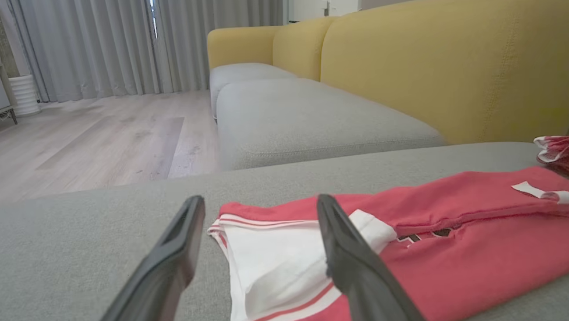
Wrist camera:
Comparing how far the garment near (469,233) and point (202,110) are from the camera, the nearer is the garment near (469,233).
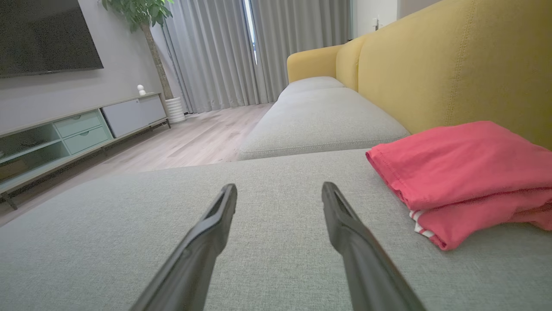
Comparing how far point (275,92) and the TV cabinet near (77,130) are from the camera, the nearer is the TV cabinet near (77,130).
